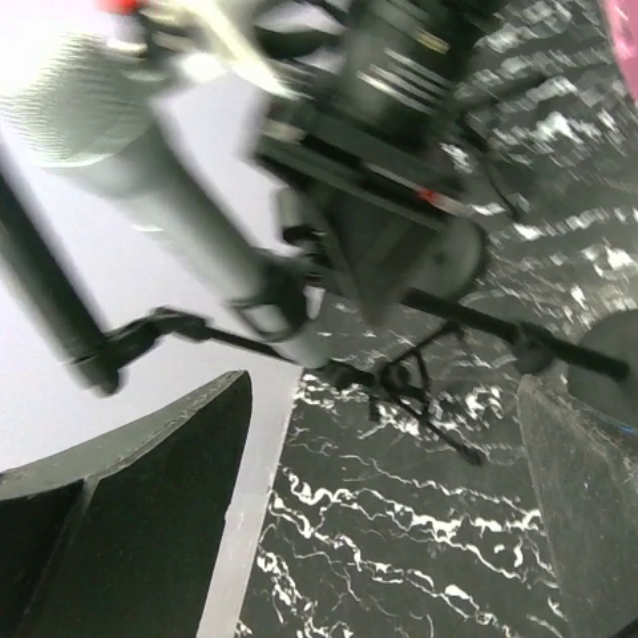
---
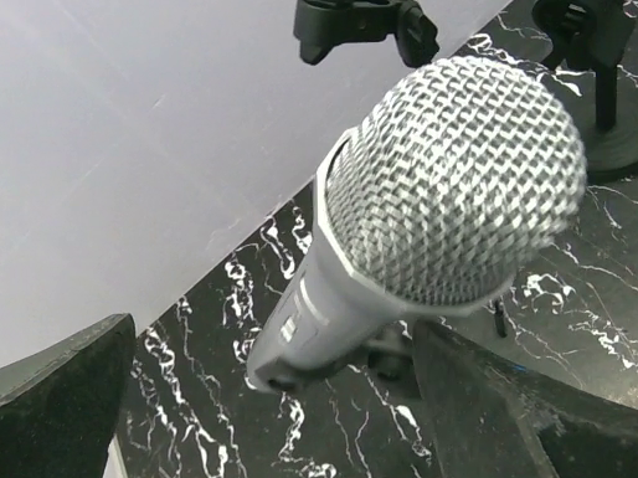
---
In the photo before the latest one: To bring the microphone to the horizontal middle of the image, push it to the right.
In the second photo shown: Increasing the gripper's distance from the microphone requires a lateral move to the left.
